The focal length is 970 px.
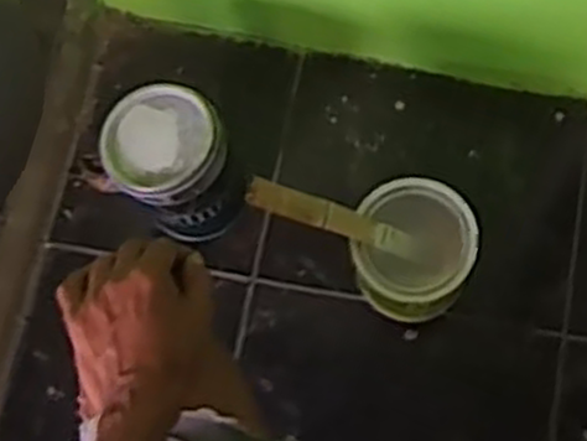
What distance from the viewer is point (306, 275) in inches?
38.01

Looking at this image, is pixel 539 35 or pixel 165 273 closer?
pixel 165 273

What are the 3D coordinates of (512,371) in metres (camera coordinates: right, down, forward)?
(0.205, 0.141, 0.909)

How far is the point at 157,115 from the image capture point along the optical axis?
33.37 inches

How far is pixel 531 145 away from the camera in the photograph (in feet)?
3.151

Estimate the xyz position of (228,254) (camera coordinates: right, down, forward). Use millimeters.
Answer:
(-63, 33, 962)

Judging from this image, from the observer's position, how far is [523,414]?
89.6cm

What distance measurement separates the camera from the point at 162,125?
2.771 ft

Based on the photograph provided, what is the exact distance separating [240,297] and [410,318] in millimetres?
167

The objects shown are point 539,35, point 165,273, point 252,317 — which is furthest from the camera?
point 252,317

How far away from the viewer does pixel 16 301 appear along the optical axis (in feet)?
3.155

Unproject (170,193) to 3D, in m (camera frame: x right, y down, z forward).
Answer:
(-0.103, -0.023, 0.830)

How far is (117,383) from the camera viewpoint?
64.3cm

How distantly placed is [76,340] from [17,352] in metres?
0.342

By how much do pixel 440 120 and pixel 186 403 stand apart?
0.446 metres

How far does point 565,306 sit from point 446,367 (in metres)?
0.127

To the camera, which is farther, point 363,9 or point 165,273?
point 363,9

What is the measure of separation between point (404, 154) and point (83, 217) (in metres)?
0.331

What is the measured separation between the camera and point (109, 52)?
1.027 metres

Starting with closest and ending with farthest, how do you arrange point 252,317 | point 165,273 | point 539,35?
1. point 165,273
2. point 539,35
3. point 252,317

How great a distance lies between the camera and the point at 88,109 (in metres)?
1.024

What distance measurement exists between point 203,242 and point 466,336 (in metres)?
0.269

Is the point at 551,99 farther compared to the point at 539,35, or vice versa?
the point at 551,99
